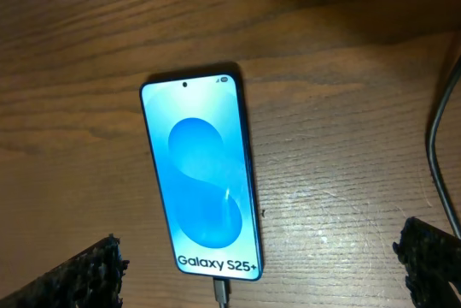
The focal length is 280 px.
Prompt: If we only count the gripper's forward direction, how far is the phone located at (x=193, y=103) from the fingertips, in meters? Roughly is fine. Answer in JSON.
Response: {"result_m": 0.11}

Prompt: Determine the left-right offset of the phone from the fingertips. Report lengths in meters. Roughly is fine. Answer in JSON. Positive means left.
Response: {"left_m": 0.04}

